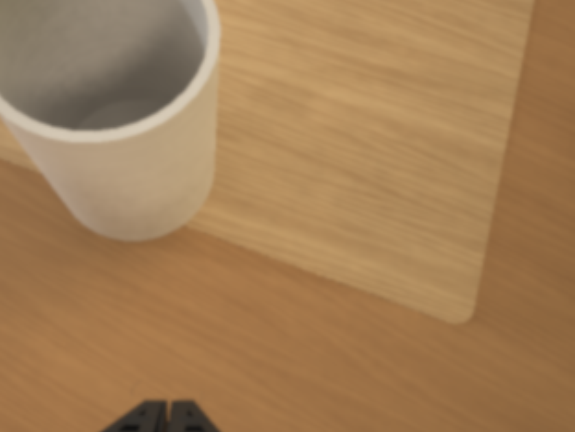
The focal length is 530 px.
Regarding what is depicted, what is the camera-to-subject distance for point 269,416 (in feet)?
0.658

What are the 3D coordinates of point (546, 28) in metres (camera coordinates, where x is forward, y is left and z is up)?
(0.277, -0.130, 0.095)

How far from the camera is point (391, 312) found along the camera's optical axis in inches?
8.65

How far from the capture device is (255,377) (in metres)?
0.204

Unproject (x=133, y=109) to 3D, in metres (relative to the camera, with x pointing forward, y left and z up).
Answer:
(0.224, 0.068, 0.047)

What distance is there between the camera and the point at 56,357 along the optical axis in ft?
0.638

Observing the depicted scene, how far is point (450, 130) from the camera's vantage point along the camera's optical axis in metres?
0.249

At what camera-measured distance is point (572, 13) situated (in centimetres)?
28.3

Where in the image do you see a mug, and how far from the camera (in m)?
[105, 69], 0.200 m

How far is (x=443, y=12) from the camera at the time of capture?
0.885ft

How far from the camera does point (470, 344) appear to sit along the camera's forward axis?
221 mm
